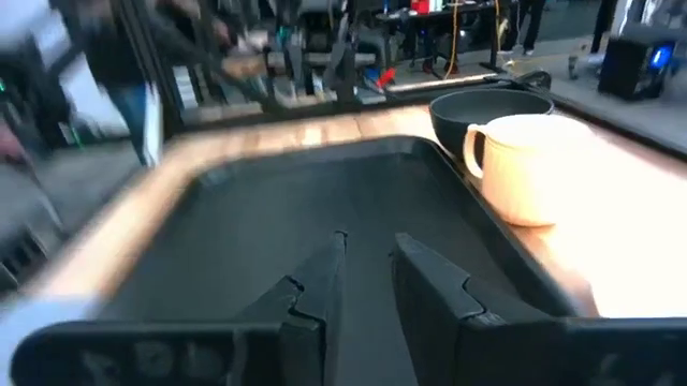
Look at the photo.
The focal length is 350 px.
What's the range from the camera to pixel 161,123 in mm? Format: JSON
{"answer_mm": 719}
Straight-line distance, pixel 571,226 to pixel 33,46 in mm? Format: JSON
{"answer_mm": 975}
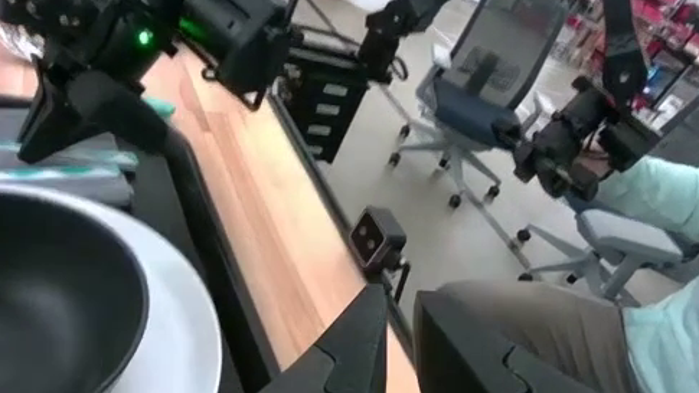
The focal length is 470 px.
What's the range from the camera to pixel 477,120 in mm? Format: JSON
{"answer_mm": 2581}
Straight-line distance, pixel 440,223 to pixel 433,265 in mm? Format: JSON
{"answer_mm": 360}
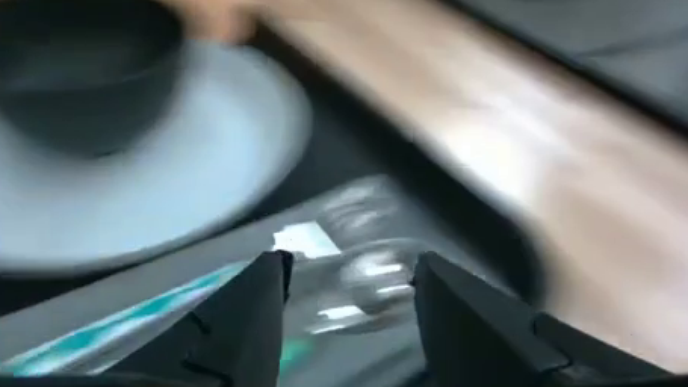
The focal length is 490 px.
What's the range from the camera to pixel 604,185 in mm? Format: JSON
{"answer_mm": 387}
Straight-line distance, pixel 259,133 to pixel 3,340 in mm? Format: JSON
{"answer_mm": 197}
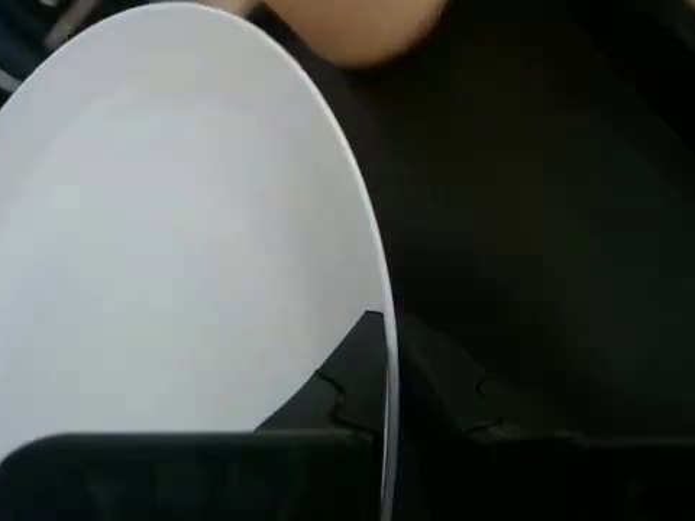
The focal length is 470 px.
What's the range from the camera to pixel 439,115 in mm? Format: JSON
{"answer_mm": 214}
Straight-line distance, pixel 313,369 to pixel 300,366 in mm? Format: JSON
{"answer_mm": 5}
